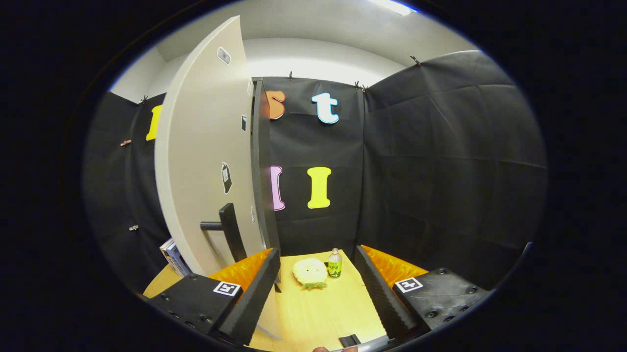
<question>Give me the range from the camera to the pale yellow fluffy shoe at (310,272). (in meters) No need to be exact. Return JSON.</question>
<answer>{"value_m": 0.62}</answer>
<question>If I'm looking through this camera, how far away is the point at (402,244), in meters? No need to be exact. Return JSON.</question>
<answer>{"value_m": 0.80}</answer>
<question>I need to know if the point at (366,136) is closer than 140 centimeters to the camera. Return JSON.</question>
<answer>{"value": true}</answer>
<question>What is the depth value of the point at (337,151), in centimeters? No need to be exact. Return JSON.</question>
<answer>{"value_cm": 107}</answer>
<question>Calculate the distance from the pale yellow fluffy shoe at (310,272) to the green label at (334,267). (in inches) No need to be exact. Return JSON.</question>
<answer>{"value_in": 5}</answer>
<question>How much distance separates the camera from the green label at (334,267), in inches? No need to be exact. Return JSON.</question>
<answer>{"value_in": 25}</answer>
